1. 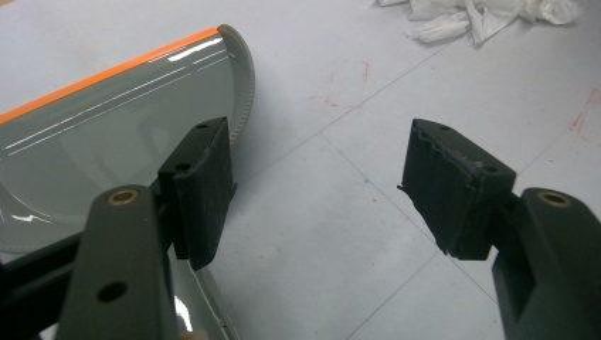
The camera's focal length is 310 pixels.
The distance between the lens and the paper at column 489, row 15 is 23.3 centimeters.
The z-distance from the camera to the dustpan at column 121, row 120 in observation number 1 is 20.0 centimeters.
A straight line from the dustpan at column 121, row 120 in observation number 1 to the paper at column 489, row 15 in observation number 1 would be 27.8 centimeters long.
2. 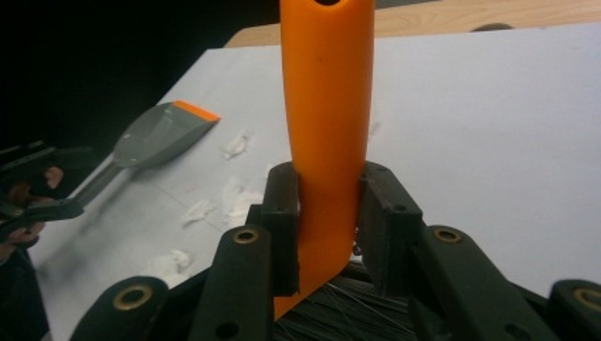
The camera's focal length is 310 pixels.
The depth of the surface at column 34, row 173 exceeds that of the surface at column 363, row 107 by 25.5 centimeters.
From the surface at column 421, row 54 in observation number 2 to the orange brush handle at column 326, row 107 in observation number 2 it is 29.4 centimeters.
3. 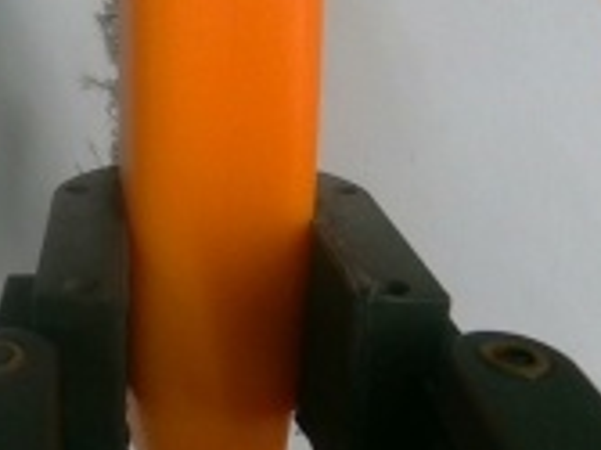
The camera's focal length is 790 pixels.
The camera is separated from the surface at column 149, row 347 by 9.1 centimeters.
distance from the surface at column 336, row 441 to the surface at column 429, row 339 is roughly 1.5 centimeters
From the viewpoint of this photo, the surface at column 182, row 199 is 8.7 centimeters away.
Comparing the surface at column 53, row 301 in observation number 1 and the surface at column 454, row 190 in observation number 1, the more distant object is the surface at column 454, row 190 in observation number 1.
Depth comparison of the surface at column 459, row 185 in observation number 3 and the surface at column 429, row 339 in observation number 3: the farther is the surface at column 459, row 185 in observation number 3.
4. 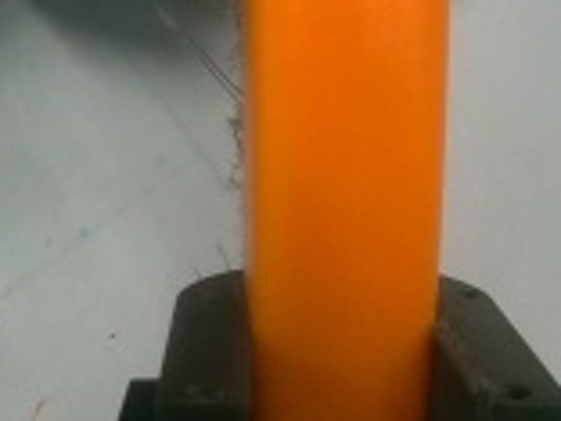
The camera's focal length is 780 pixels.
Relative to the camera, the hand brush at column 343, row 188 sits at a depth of 8.5 centimeters.
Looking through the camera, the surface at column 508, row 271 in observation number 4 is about 19.8 centimeters away.
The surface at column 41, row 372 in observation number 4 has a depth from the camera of 21.5 centimeters.
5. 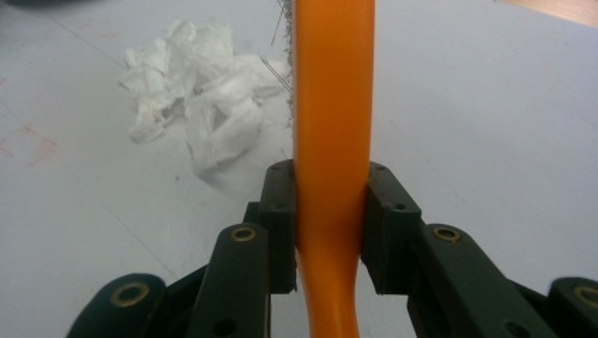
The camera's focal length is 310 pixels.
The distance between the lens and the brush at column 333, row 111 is 8.4 centimeters.
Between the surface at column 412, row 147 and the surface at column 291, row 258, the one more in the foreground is the surface at column 291, row 258.
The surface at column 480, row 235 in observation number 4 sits 20.4 centimeters from the camera.
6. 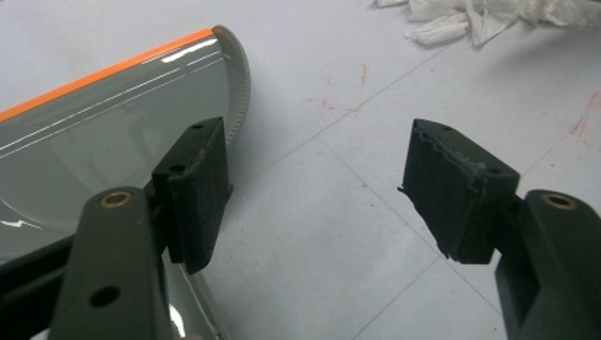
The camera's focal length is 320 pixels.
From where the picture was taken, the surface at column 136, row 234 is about 6.6 centimeters away.
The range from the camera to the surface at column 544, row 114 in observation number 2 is 22.2 centimeters.
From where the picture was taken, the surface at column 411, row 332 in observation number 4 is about 8.8 centimeters away.
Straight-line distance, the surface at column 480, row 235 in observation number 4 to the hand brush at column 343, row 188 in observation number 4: 12.7 centimeters.
